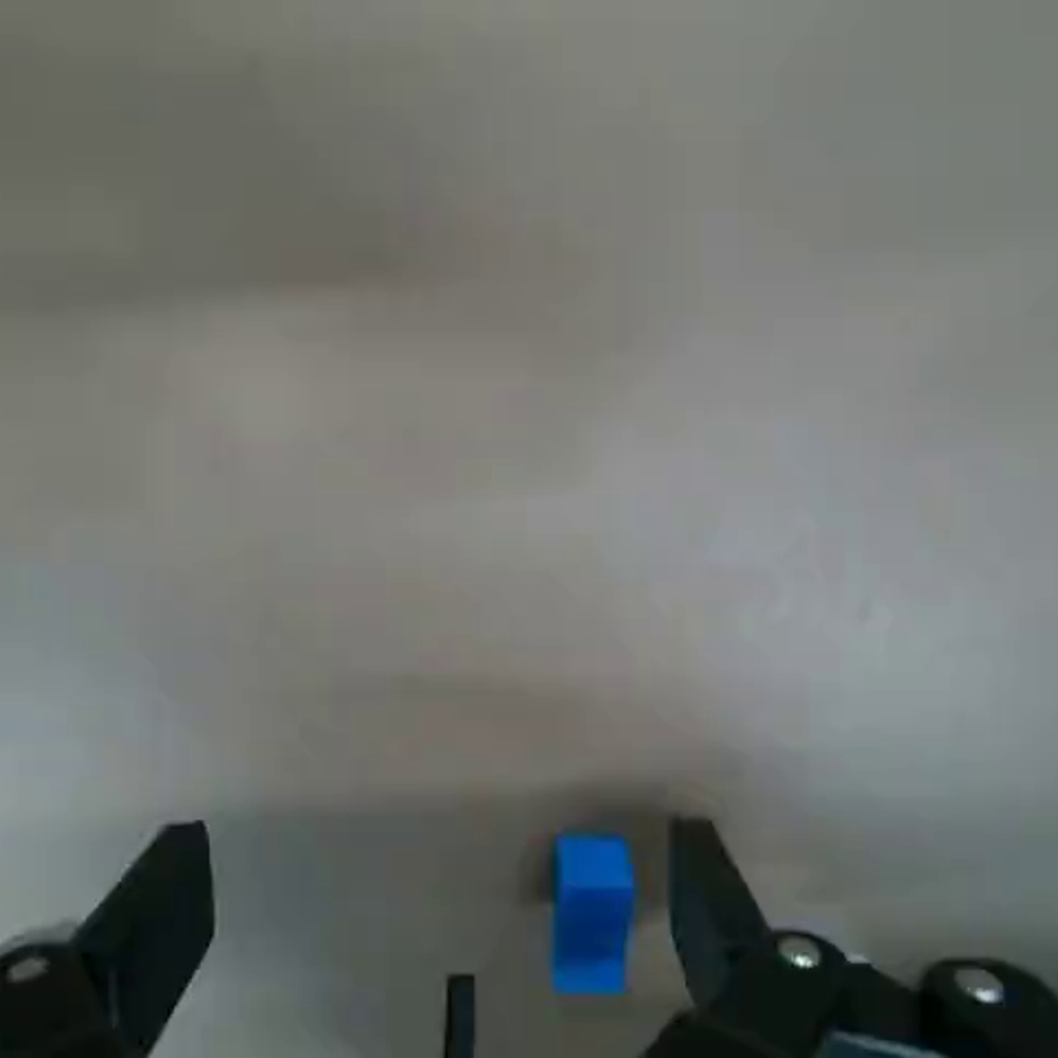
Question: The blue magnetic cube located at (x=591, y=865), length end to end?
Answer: Approximately 40 mm

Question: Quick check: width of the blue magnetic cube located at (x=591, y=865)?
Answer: Approximately 19 mm

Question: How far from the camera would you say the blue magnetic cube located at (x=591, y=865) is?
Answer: Approximately 226 mm

